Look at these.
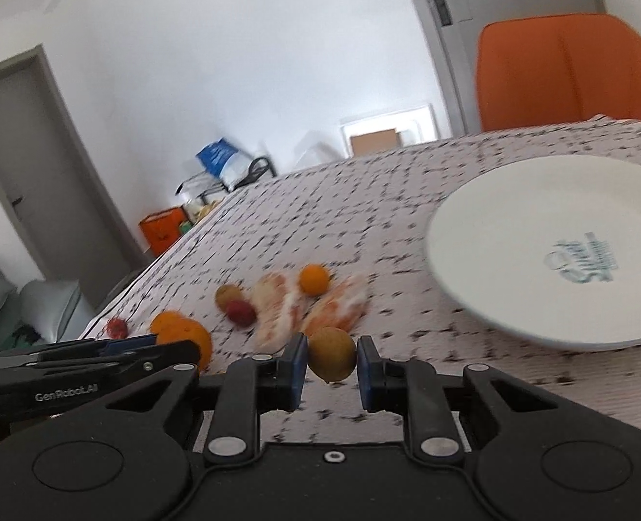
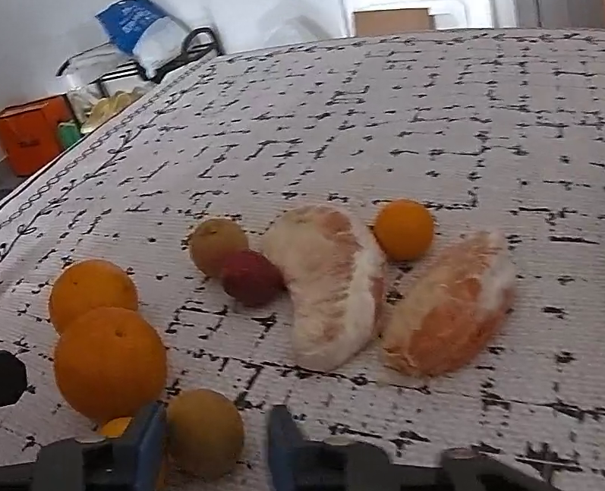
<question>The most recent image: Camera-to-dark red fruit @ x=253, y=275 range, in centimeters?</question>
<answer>I'd say 22.2 cm.</answer>
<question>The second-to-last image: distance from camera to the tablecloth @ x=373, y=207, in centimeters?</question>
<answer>I'd say 37.1 cm.</answer>
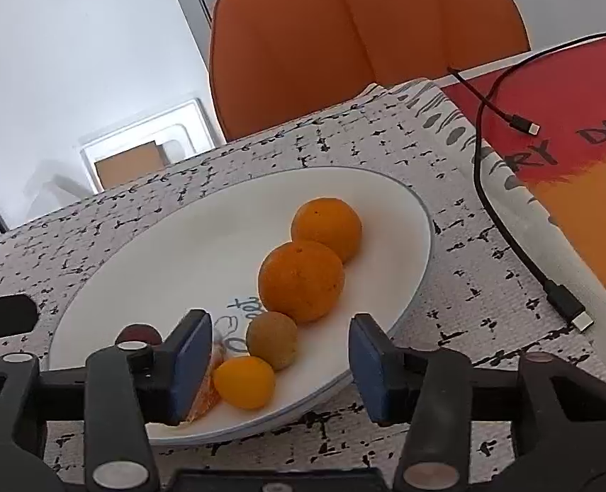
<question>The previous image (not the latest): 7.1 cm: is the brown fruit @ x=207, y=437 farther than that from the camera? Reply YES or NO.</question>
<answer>YES.</answer>
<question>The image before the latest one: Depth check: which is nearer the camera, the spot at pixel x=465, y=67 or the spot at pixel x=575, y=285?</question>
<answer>Should be the spot at pixel x=575, y=285.</answer>
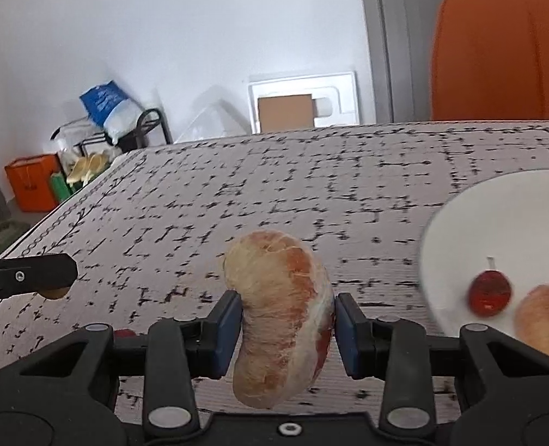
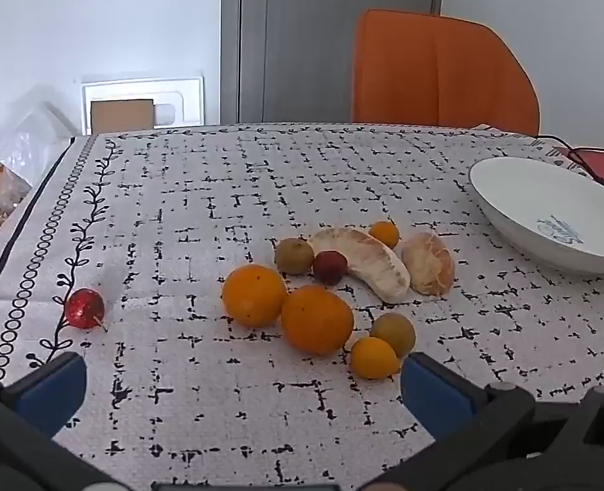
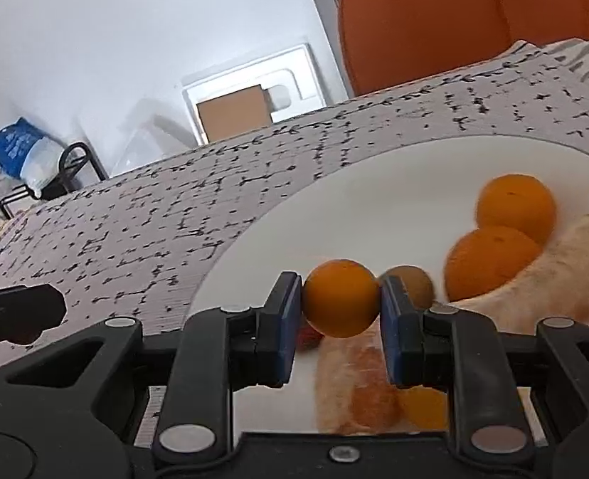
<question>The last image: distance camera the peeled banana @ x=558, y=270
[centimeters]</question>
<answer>About 17.1 cm.</answer>
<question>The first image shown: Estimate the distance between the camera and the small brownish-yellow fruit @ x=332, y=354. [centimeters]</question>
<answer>Roughly 12.4 cm.</answer>
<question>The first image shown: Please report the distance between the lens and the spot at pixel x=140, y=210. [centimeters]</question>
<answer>261.2 cm, roughly.</answer>
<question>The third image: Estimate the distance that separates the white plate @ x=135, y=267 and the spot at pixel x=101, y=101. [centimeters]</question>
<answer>Around 157.3 cm, point to point.</answer>
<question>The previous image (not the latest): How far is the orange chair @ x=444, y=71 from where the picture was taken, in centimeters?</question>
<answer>That's 95.3 cm.</answer>
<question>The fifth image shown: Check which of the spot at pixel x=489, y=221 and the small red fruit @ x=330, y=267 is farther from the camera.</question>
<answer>The spot at pixel x=489, y=221, by depth.</answer>
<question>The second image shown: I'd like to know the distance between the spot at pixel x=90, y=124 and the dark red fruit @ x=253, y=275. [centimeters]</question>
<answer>205.2 cm or so.</answer>
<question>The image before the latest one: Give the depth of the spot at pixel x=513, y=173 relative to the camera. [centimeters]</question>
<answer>48.5 cm or so.</answer>
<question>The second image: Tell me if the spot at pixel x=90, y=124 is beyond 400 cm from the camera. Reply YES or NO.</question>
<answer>NO.</answer>
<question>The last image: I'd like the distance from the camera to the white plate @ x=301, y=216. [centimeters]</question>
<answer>29.2 cm or so.</answer>
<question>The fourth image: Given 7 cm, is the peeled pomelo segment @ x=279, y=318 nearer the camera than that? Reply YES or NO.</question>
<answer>NO.</answer>
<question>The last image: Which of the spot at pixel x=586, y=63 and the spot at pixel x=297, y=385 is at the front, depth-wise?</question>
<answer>I'd say the spot at pixel x=297, y=385.</answer>
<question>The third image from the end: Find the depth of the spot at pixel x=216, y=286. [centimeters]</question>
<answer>26.9 cm.</answer>
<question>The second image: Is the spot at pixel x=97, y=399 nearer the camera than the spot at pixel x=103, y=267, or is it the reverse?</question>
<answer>The spot at pixel x=97, y=399 is nearer the lens.</answer>
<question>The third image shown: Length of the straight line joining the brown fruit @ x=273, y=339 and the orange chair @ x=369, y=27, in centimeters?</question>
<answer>My estimate is 65.5 cm.</answer>
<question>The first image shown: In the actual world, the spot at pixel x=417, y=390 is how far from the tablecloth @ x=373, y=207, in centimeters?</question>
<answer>I'd say 30.5 cm.</answer>
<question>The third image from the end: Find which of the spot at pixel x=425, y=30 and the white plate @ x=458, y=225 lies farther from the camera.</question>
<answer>The spot at pixel x=425, y=30 is the more distant one.</answer>
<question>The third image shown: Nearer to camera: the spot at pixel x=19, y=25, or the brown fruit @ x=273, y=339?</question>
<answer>Should be the brown fruit @ x=273, y=339.</answer>
